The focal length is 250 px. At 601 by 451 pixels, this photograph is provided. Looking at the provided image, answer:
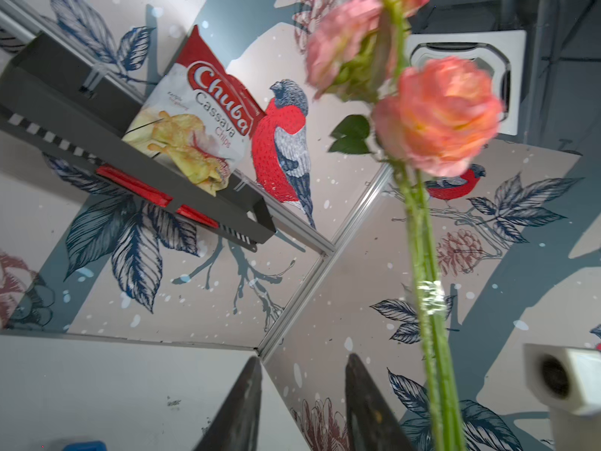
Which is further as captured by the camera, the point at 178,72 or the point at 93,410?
the point at 93,410

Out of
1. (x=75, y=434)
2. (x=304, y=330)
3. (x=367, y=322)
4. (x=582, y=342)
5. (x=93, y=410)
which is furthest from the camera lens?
(x=304, y=330)

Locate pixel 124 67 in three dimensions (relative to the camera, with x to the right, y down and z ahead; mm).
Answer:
(-282, -238, 403)

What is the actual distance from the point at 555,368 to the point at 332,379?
2.314ft

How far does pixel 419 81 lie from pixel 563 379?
0.180 m

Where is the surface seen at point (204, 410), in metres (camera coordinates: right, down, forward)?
(-0.204, 0.367, 0.545)

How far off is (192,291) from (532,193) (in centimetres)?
89.4

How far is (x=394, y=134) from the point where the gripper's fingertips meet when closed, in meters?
0.139

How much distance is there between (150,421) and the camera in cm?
45.6

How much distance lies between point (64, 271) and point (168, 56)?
16.19 inches

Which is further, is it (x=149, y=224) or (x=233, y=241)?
(x=149, y=224)

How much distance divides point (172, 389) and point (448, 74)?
0.662 m

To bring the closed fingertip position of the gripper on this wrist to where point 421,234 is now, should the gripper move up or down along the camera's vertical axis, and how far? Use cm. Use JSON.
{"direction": "up", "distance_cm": 4.3}

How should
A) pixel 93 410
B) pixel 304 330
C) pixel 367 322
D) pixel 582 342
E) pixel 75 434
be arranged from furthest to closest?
pixel 304 330, pixel 367 322, pixel 582 342, pixel 93 410, pixel 75 434

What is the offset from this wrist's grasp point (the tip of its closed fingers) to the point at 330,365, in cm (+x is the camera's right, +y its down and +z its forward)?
(9.0, 35.0, 68.2)

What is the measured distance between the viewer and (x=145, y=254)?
0.552 m

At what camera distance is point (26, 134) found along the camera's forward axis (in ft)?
0.882

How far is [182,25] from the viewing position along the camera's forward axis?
425mm

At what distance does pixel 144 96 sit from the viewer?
436mm

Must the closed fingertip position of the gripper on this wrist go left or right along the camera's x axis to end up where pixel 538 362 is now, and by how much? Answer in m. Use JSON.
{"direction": "right", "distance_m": 0.146}

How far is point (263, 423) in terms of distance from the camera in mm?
623

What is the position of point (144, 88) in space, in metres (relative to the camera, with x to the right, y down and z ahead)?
(-0.267, -0.220, 0.430)

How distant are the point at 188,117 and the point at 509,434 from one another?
81.8 centimetres

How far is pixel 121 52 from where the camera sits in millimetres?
394

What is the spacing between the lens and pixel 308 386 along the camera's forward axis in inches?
31.38

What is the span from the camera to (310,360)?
2.702ft

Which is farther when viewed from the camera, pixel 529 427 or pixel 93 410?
pixel 529 427
